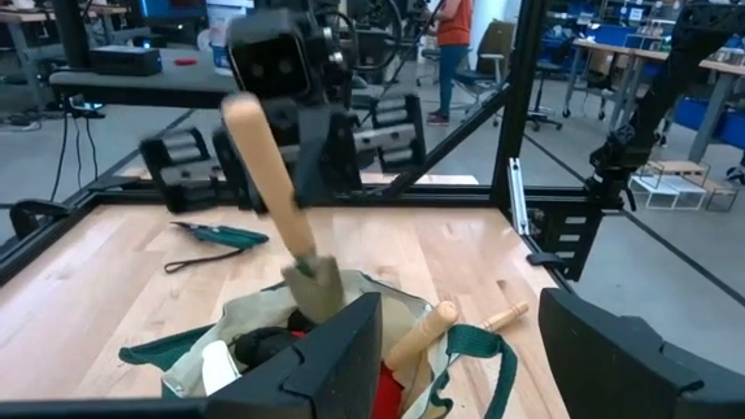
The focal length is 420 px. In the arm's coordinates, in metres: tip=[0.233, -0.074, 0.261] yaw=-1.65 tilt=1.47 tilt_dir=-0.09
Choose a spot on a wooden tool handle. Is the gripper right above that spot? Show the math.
Wooden tool handle: pixel (443, 317)
Where the gripper would land: below the picture
Gap right in the picture ≈ 0.018 m
Gap up in the picture ≈ 0.144 m
Picture right, in the arm's axes = (cos(yaw), sin(yaw)) = (cos(-1.65), sin(-1.65)) = (-0.079, -0.997)
Picture up, in the arm's axes = (-sin(yaw), cos(yaw)) = (0.997, -0.079)
Move = gap right · picture right + gap up · picture up = 0.018 · (-0.079, -0.997) + 0.144 · (0.997, -0.079) = (0.142, -0.029) m
New position = tip + move = (0.233, -0.074) + (0.142, -0.029) = (0.375, -0.103) m
Distance to move = √(0.142² + (-0.029)²) = 0.145 m
Lined up (within 0.02 m)? 0.145 ≥ 0.02, so no
